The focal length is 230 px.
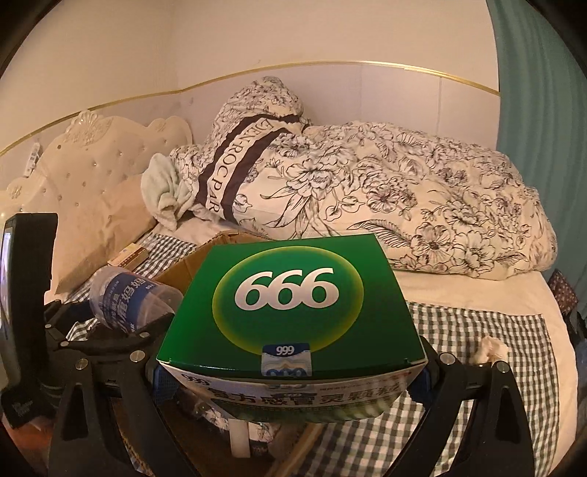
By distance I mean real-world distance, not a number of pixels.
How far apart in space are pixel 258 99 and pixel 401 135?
0.534 metres

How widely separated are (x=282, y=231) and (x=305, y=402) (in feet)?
1.407

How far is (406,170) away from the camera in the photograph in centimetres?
53.7

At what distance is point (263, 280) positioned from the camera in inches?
3.97

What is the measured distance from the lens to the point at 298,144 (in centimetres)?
55.7

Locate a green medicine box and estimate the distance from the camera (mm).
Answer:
[290,301], 90 mm

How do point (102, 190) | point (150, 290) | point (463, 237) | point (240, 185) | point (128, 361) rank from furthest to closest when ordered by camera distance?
point (102, 190)
point (240, 185)
point (463, 237)
point (150, 290)
point (128, 361)

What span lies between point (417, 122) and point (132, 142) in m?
1.623

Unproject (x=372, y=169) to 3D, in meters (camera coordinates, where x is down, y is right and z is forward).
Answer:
(-0.178, 0.183, 0.480)

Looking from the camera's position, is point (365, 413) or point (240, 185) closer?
point (365, 413)

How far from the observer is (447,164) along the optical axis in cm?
53.1

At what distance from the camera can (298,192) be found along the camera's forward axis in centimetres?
47.2

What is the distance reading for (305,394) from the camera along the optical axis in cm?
6.9

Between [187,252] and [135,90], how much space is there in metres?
1.423

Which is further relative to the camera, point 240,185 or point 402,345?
point 240,185

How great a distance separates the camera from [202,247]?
29.8 cm

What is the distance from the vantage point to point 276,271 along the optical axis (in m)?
0.105

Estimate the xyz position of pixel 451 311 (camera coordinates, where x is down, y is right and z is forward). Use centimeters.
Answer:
(12.1, 29.6, 33.5)
